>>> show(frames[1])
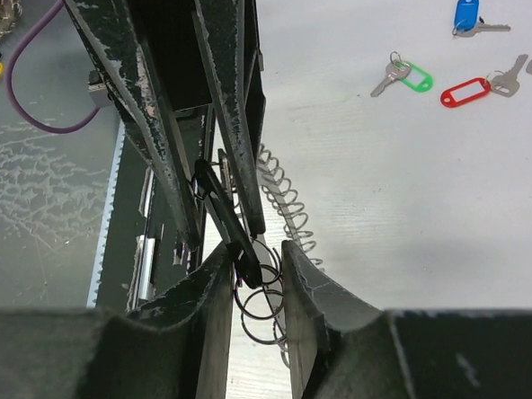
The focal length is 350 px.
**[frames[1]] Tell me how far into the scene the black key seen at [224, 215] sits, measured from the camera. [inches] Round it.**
5 in

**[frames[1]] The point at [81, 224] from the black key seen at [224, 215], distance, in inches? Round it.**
15 in

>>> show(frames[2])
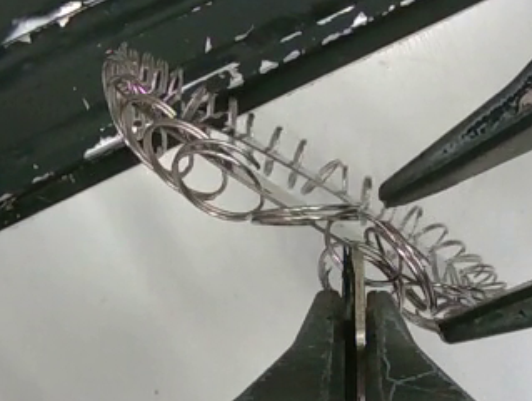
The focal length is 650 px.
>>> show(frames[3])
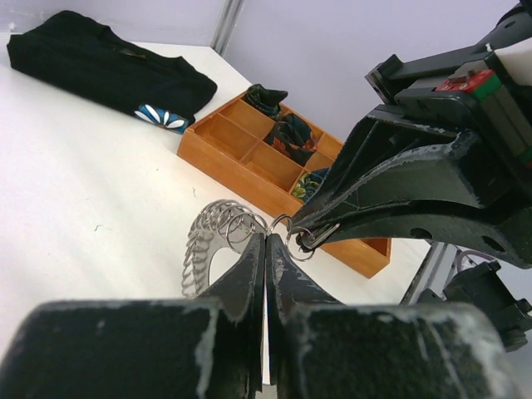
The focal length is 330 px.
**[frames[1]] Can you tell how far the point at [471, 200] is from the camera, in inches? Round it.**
13 in

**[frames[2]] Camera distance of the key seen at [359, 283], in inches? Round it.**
5 in

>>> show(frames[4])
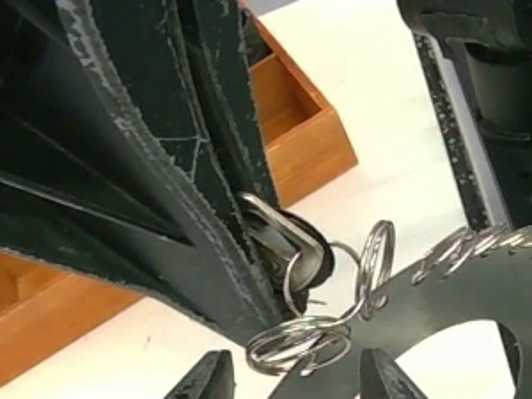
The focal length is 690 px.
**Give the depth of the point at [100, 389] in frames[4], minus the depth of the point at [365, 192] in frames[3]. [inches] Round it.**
11 in

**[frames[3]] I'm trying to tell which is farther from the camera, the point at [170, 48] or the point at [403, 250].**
The point at [170, 48]

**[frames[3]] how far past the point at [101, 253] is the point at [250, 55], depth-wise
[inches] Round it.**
20 in

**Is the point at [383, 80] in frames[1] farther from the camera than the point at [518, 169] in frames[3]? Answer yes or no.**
Yes

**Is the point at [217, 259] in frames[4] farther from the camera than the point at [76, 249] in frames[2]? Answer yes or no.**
No

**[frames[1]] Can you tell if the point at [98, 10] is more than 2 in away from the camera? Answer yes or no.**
Yes

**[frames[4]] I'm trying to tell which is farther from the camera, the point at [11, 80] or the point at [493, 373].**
The point at [493, 373]

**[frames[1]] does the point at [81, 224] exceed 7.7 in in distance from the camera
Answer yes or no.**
Yes

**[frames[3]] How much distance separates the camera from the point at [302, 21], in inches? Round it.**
28 in

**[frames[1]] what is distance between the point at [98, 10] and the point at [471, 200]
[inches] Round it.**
13 in

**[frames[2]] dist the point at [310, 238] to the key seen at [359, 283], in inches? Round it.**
8 in

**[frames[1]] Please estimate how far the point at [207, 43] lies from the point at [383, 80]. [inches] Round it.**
13 in

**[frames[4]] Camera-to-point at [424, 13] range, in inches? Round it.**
13 in

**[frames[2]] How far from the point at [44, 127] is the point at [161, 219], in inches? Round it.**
3 in

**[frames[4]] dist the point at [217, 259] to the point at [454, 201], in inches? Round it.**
12 in

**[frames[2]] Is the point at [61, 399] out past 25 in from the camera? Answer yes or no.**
No

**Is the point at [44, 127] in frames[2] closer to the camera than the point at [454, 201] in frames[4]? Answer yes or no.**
Yes

